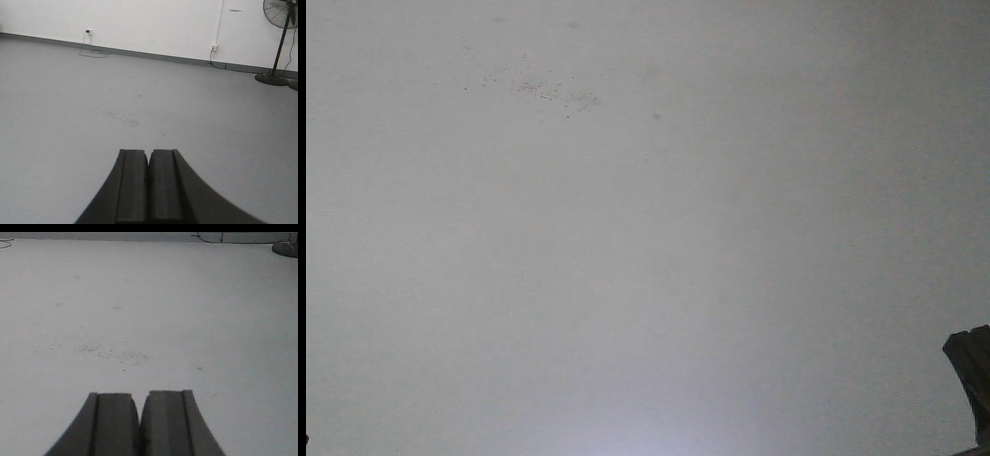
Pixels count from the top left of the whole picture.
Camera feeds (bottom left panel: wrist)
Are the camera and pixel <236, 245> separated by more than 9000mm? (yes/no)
No.

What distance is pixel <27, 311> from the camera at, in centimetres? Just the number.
230.6

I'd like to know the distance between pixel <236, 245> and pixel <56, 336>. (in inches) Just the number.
80.4

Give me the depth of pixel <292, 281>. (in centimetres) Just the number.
275.0

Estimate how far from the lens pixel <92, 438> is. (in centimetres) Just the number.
11.7

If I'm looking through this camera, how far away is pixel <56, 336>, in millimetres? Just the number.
2054

